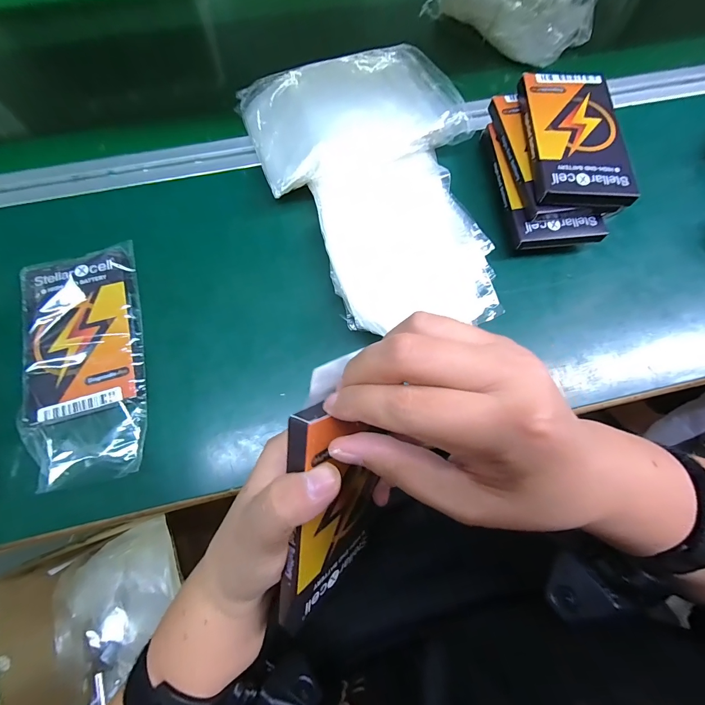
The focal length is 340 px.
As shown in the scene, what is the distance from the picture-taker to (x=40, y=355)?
0.889ft

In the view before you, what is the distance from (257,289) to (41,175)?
0.274m

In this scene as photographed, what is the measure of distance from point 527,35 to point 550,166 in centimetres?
20.5

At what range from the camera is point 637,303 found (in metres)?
0.309

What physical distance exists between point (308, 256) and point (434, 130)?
0.545 feet

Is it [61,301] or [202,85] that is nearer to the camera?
[61,301]

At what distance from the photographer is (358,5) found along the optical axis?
0.474 m

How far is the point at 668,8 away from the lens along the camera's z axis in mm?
625

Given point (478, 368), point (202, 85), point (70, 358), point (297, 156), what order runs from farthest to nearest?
point (202, 85) → point (297, 156) → point (70, 358) → point (478, 368)

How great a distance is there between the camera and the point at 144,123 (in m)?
0.662

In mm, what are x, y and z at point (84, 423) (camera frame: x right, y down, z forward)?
(-223, 59, 286)

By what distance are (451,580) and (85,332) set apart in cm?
33.7

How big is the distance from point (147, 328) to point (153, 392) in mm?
55

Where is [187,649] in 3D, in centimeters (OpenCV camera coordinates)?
(-8.6, 15.4, 17.9)

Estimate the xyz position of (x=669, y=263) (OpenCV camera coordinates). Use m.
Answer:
(0.296, -0.083, 0.321)

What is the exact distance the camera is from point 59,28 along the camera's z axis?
0.535 m

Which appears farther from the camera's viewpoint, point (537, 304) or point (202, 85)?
point (202, 85)

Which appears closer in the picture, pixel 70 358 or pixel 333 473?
pixel 333 473

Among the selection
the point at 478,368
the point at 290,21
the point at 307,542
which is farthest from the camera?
the point at 290,21

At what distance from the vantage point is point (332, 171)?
308 millimetres

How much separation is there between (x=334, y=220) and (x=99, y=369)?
228 mm

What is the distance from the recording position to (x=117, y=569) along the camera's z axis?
79.8cm

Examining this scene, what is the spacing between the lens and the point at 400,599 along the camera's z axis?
239 millimetres
